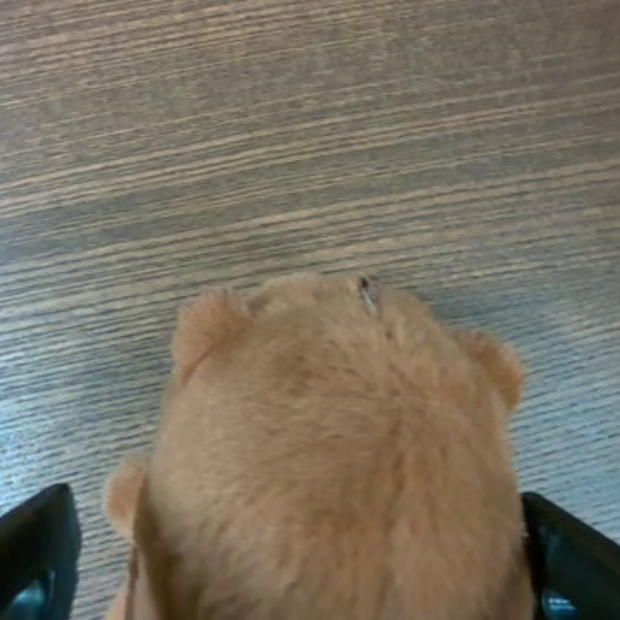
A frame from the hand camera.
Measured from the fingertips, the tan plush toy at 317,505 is 0.9 inches away.
